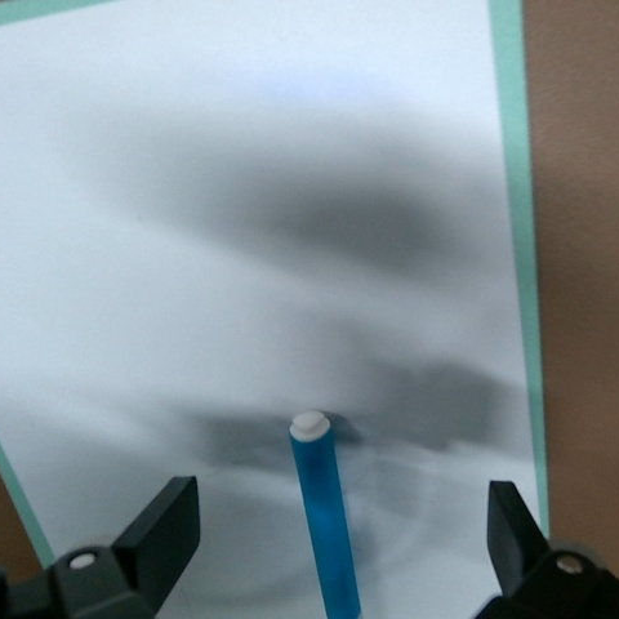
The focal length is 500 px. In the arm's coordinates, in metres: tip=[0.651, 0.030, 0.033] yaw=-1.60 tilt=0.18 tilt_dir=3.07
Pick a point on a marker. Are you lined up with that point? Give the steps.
Marker: pixel (326, 515)
Going straight down, the gripper lands at: (353, 436)
Gap right in the picture: about -0.010 m
Gap up in the picture: about -0.027 m
Picture right, in the arm's axes = (cos(yaw), sin(yaw)) = (cos(-1.60), sin(-1.60)) = (-0.029, -1.000)
Picture up, in the arm's axes = (-sin(yaw), cos(yaw)) = (1.000, -0.029)
Move = gap right * picture right + gap up * picture up = -0.010 * (-0.029, -1.000) + (-0.027) * (1.000, -0.029) = (-0.027, 0.011) m
New position = tip + move = (0.651, 0.030) + (-0.027, 0.011) = (0.624, 0.041) m
Length of the move = sqrt((-0.027)^2 + 0.011^2) = 0.029 m
Lined up (within 0.02 m)? 0.029 >= 0.02, so no
